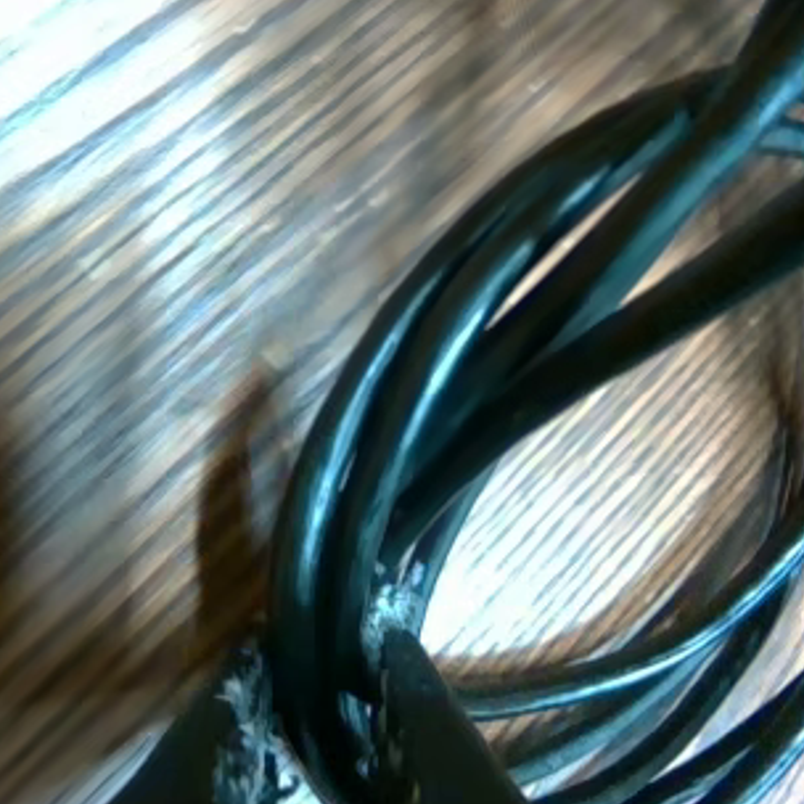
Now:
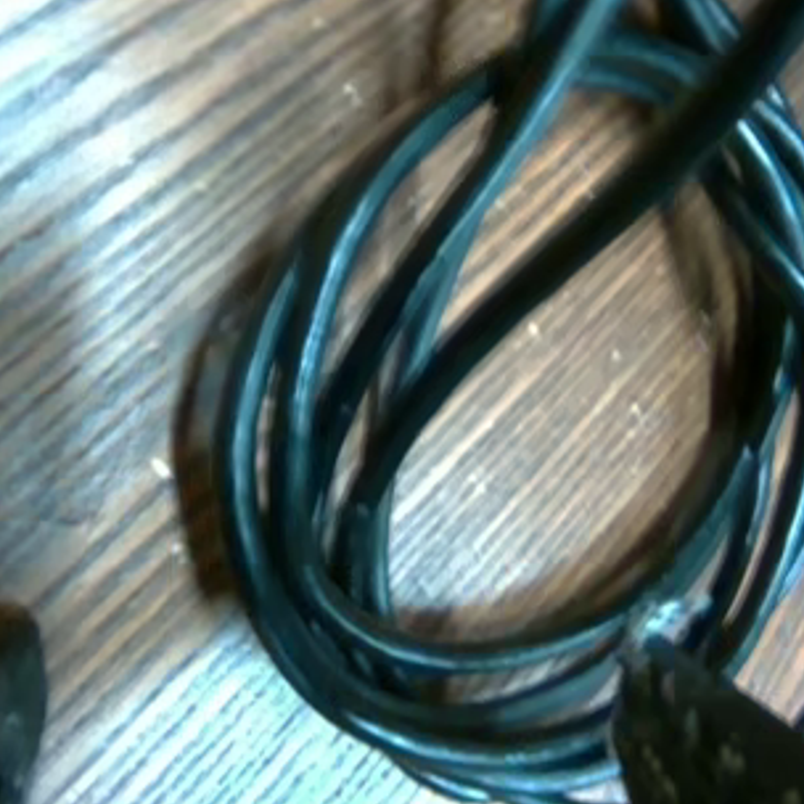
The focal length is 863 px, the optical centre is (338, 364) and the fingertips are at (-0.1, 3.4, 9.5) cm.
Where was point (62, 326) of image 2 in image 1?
[180, 201]
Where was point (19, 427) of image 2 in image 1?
[136, 306]
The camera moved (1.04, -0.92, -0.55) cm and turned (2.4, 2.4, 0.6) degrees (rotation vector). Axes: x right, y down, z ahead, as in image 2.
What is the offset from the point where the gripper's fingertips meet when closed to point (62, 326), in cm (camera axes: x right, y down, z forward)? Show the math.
In image 1: (180, 201)
Lens distortion: small
Without the rotation = (180, 201) rotated by (-2.4, -2.4, -0.6) degrees = (142, 239)
Parallax in y = 239 - 326 = -87 px
Pixels from centre = 239 - 364 = -125 px
Depth = (focal length * move down - pixels from centre * move ahead) / parallax = (863 * (-0.92) - (-125) * (-0.55)) / (-87) = (-793.96 - 68.75) / (-87) = -862.71 / (-87) = 9.9 cm
Right of the camera = (x - centre x) * depth / focal length = (62 - 338) * 9.9 / 863 = -3.2 cm
Down from the camera = (y - centre y) * depth / focal length = (326 - 364) * 9.9 / 863 = -0.4 cm
From the fingertips = (right, down, depth) - fingertips = (-3.2, -0.4, 9.9) - (-0.1, 3.4, 9.5) = (-3.1, -3.8, 0.4) cm
Would the fingertips close on that exact spot? no
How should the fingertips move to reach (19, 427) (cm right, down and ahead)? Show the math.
In image 1: (136, 306)
Lens distortion: small
Without the rotation = (136, 306) rotated by (-2.4, -2.4, -0.6) degrees = (97, 344)
Parallax in y = 344 - 427 = -83 px
Pixels from centre = 344 - 364 = -20 px
Depth = (focal length * move down - pixels from centre * move ahead) / parallax = (863 * (-0.92) - (-20) * (-0.55)) / (-83) = (-793.96 - 11) / (-83) = -804.96 / (-83) = 9.7 cm
Right of the camera = (x - centre x) * depth / focal length = (19 - 338) * 9.7 / 863 = -3.6 cm
Down from the camera = (y - centre y) * depth / focal length = (427 - 364) * 9.7 / 863 = 0.7 cm
From the fingertips = (right, down, depth) - fingertips = (-3.6, 0.7, 9.7) - (-0.1, 3.4, 9.5) = (-3.5, -2.7, 0.2) cm
Would the fingertips close on that exact spot? no
